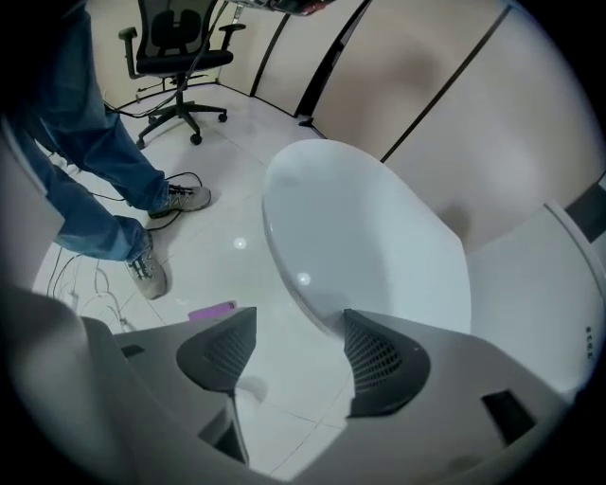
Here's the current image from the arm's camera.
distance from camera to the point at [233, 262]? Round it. ~0.48 m.
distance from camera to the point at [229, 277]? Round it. ~0.45 m.
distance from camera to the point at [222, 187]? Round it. ~0.59 m.
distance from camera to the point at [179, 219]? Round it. ~0.46 m.
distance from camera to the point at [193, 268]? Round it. ~0.42 m.
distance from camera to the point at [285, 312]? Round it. ~0.47 m.
